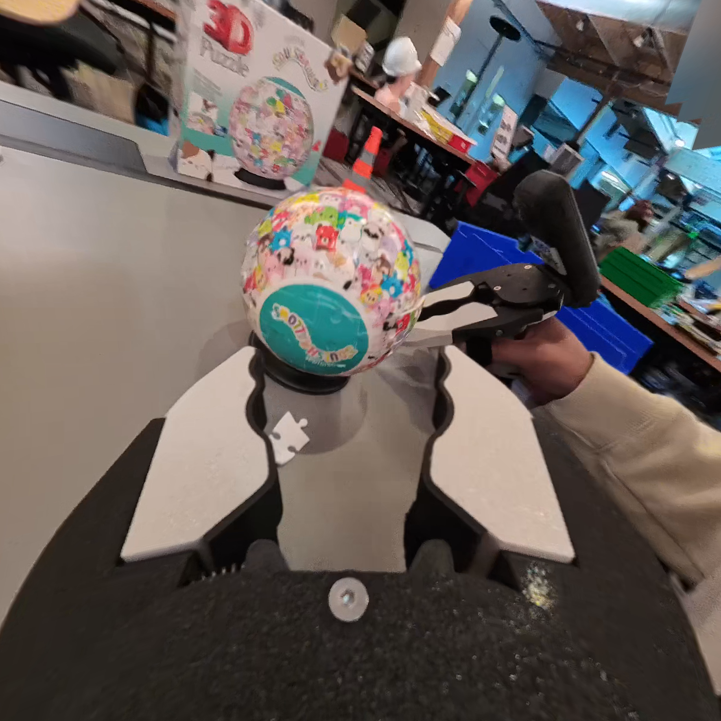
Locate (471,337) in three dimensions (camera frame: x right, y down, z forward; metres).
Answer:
(0.096, -0.020, 0.291)

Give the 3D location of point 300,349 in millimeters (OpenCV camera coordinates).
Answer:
(-38, -6, 200)

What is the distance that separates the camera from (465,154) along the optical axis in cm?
312.8

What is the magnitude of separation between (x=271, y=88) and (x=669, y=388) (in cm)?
266.7

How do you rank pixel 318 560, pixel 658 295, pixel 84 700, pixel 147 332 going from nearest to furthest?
pixel 84 700
pixel 318 560
pixel 147 332
pixel 658 295

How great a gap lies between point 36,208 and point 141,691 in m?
0.364

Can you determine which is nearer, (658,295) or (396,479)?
(396,479)

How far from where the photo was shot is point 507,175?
8.619 ft

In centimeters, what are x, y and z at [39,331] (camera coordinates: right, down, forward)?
(-19.1, -1.7, 19.1)

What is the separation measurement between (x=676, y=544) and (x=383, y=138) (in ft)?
18.020

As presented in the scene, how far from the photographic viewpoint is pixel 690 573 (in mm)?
279

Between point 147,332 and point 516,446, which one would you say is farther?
point 147,332

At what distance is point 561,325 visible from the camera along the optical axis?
30.6 centimetres

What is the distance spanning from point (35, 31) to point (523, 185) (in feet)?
5.122

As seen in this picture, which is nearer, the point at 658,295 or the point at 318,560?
the point at 318,560

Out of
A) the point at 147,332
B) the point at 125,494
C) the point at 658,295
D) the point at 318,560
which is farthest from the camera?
the point at 658,295

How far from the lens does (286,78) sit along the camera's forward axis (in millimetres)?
413

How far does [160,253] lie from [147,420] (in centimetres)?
18.0

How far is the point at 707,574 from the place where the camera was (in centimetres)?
26.9

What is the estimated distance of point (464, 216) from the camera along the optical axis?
2946 mm

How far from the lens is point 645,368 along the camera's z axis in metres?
1.638

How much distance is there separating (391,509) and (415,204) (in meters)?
4.803

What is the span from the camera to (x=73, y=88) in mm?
2128
